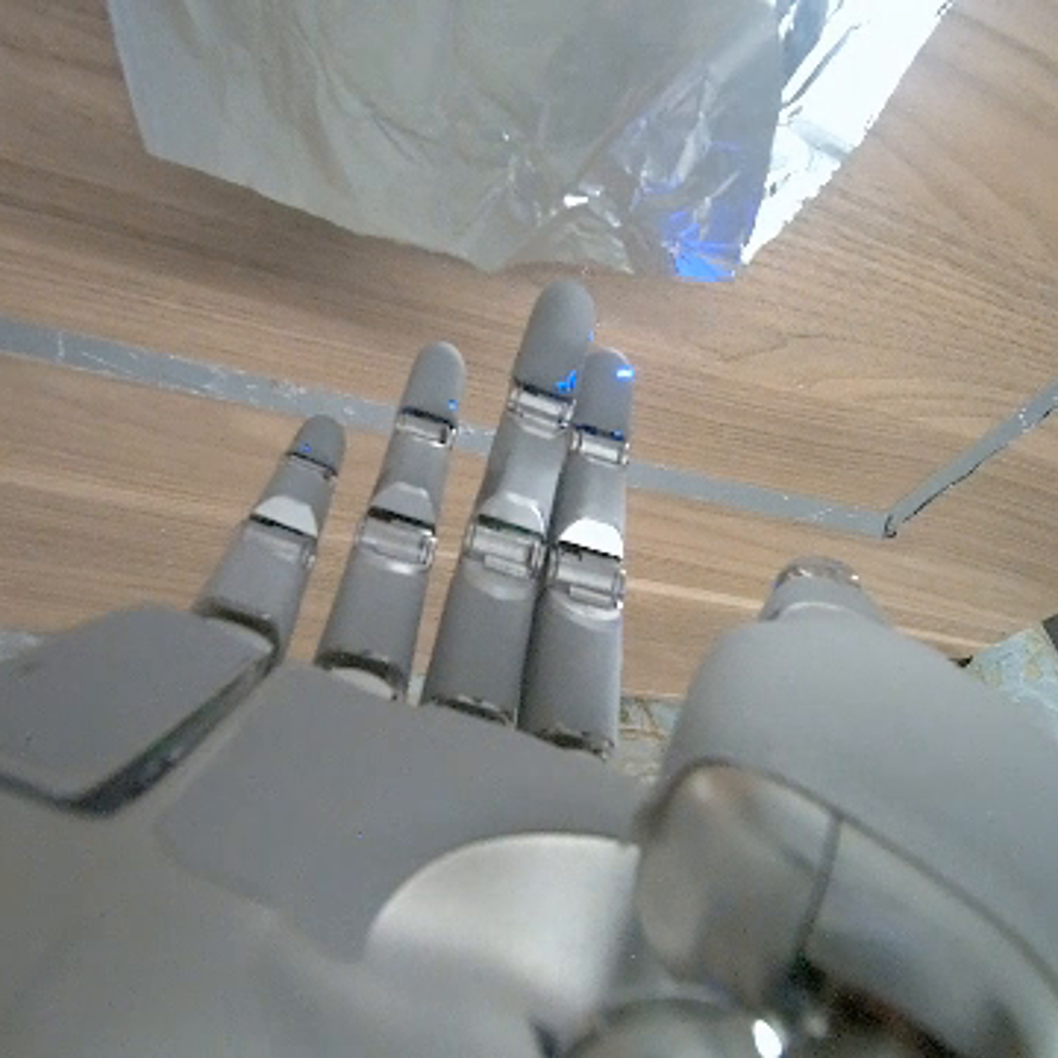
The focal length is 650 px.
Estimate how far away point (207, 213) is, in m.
0.223
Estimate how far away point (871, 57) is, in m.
0.188
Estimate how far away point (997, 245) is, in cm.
24.3
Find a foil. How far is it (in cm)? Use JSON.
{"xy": [601, 133], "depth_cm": 20.2}
